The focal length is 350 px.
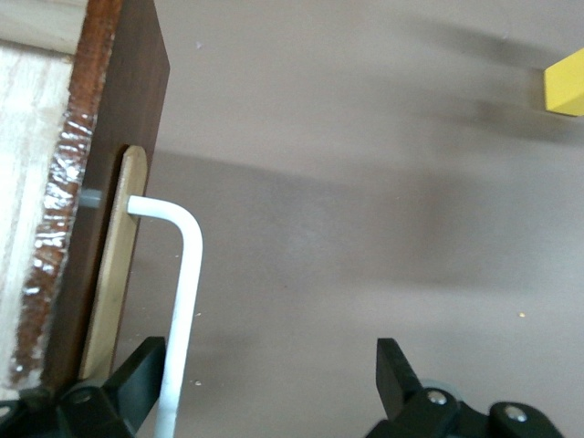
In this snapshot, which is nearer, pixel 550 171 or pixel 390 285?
pixel 390 285

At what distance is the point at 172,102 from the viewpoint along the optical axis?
0.31m

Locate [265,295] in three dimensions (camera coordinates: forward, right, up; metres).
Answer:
(0.307, -0.025, -0.063)

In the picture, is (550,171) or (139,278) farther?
(550,171)

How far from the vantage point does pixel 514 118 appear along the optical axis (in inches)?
15.31

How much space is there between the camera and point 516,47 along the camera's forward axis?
0.40m

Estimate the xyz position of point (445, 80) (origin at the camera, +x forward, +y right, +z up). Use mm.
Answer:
(377, 162, 153)

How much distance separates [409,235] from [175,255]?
21.7 centimetres

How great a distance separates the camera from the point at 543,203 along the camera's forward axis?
15.05 inches

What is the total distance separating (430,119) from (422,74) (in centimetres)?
5.0

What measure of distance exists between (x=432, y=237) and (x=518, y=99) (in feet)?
0.65

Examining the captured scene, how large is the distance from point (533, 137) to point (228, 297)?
370mm

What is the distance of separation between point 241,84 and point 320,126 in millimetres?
84

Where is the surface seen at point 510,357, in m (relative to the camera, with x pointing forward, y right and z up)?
(0.349, 0.215, -0.134)

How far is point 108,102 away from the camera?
0.11m

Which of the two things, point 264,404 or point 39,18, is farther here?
point 264,404

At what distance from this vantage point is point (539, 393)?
35.1cm

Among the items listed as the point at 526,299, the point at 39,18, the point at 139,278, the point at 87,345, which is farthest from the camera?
the point at 526,299

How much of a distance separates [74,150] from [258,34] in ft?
0.93

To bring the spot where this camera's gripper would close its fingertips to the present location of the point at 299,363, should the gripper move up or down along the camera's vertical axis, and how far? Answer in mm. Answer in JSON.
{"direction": "down", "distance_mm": 59}

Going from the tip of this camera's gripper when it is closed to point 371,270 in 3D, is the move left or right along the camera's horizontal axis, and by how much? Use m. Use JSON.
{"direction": "right", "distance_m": 0.082}

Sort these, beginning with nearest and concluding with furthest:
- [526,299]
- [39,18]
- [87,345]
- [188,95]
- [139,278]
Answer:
[87,345] < [39,18] < [139,278] < [188,95] < [526,299]

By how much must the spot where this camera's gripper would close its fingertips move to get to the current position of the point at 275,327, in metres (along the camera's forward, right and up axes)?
(0.141, -0.007, -0.028)

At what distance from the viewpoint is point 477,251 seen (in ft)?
1.17

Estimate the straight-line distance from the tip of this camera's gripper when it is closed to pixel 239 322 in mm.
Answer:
141

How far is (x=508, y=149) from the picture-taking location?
1.254 ft

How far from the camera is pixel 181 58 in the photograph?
31.6 centimetres
